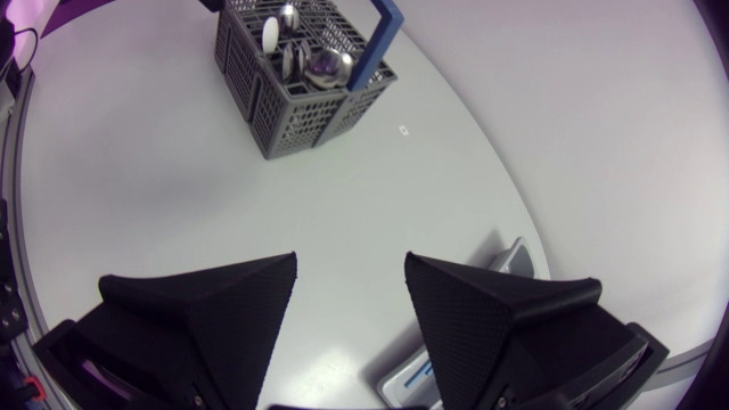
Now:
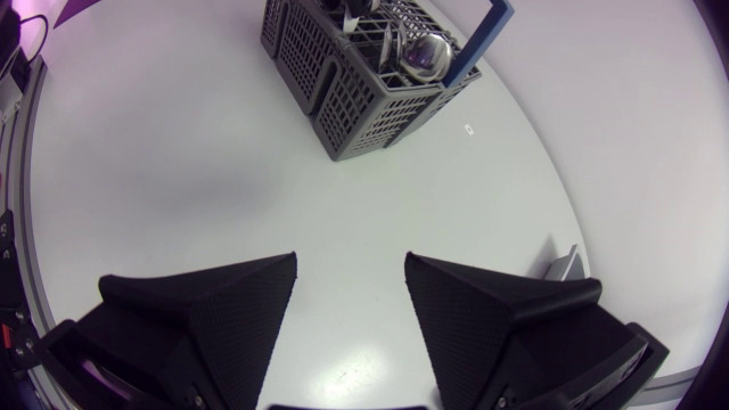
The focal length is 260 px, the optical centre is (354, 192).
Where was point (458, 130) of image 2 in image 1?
[391, 127]
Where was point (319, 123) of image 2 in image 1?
[254, 128]
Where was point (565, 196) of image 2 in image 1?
[516, 191]
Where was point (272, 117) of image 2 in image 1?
[218, 125]
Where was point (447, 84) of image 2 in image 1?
[350, 89]
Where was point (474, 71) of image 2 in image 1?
[389, 73]
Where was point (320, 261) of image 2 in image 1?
[252, 243]
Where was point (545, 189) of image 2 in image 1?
[490, 184]
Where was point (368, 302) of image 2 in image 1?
hidden
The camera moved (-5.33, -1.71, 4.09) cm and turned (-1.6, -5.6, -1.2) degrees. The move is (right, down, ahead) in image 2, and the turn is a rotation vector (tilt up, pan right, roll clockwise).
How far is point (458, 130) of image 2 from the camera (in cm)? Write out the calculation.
In image 1: (391, 127)
Lens distortion: too large to triangulate
Depth by eye ≈ 36.3 cm
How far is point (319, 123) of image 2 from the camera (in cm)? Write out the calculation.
In image 1: (254, 128)
Lens distortion: too large to triangulate
Depth by eye ≈ 25.6 cm
